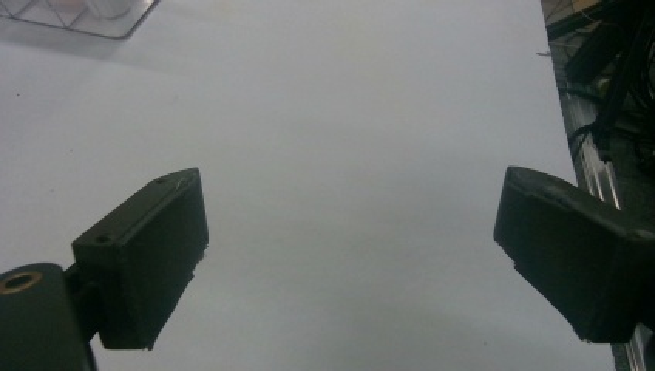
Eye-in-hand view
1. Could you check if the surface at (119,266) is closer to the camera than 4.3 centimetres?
no
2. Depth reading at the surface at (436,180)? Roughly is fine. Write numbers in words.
nineteen centimetres
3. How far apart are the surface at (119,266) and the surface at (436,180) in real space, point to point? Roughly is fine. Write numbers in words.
sixteen centimetres
